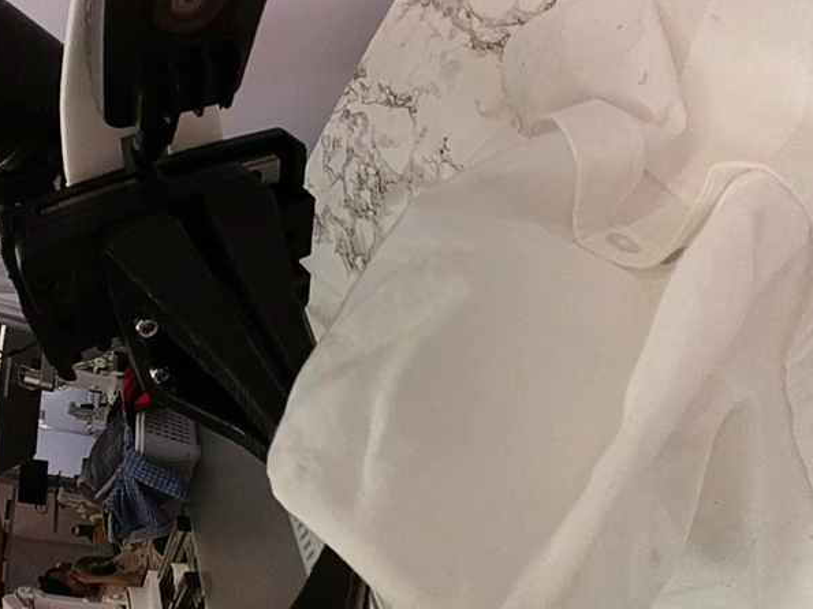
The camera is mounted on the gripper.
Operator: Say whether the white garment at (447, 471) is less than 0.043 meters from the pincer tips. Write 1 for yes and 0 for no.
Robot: 1
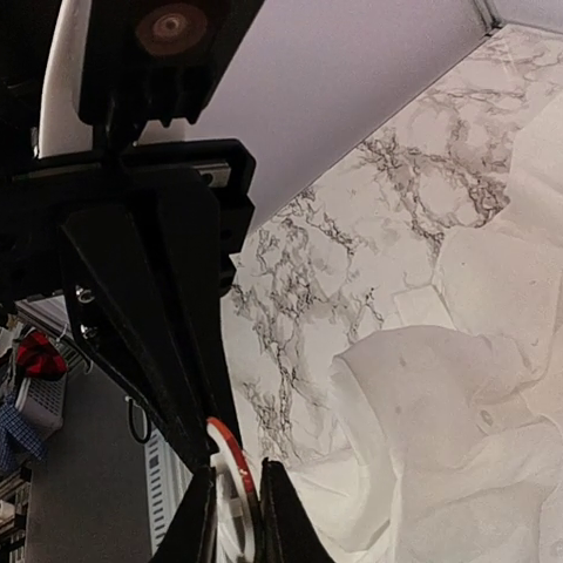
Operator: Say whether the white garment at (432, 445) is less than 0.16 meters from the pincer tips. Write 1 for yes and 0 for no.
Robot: 1
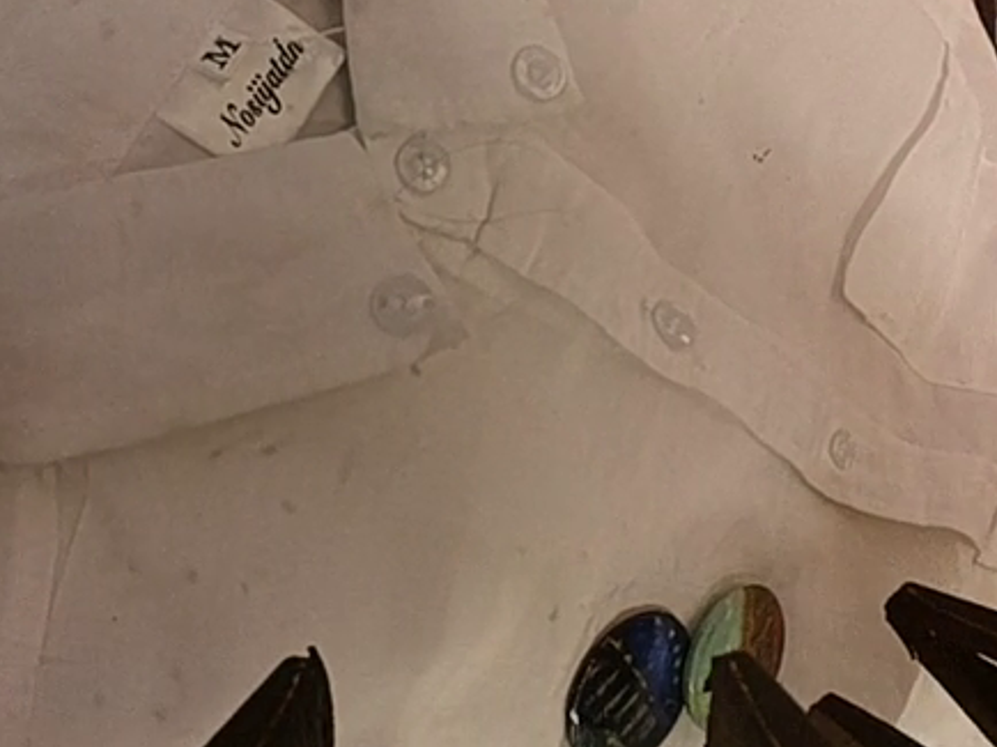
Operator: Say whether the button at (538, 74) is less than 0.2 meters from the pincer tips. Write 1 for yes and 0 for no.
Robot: 1
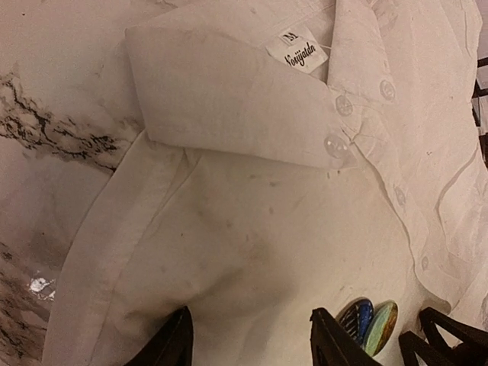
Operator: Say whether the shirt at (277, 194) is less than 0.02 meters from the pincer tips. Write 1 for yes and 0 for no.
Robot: 0
